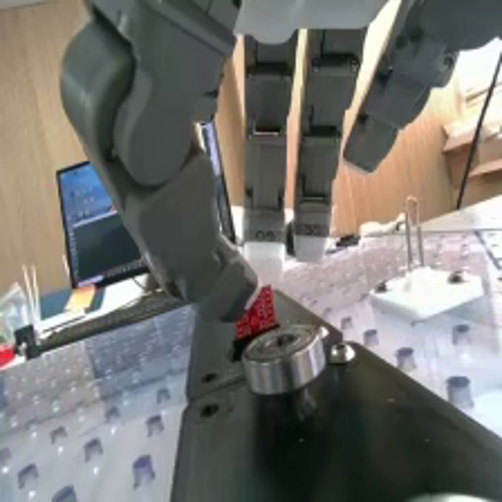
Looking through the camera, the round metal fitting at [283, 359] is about 8.0 centimetres away.
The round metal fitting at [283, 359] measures 2.2 centimetres across.
